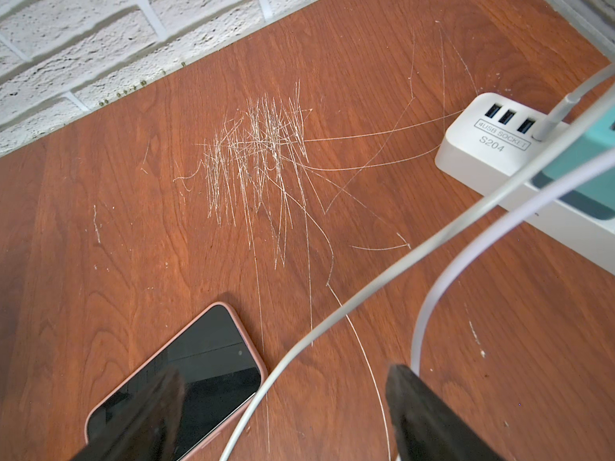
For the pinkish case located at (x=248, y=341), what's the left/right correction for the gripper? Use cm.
Approximately 3.1 centimeters left.
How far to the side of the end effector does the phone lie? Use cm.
Just about 5.9 centimeters left.
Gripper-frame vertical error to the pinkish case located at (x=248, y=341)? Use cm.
Shift 7.8 centimeters down.
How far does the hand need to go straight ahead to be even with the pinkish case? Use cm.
Approx. 8.8 centimeters.
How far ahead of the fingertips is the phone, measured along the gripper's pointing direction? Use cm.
Approx. 8.6 centimeters.
